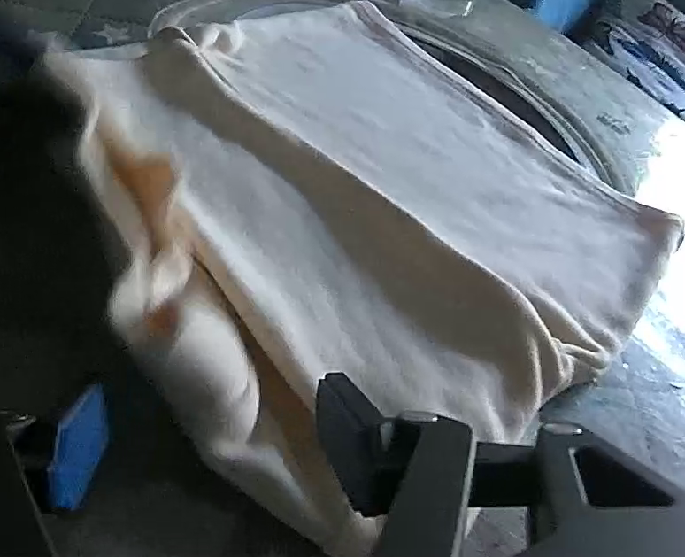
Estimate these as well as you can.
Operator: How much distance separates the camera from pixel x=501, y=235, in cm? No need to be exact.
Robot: about 32 cm
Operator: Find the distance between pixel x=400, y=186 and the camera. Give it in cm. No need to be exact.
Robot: about 32 cm
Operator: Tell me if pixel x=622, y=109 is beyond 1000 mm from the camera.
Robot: no
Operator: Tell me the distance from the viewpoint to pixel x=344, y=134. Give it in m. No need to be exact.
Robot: about 0.33 m
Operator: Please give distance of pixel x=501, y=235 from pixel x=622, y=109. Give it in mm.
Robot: about 309 mm
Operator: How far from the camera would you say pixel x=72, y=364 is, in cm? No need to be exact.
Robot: about 18 cm
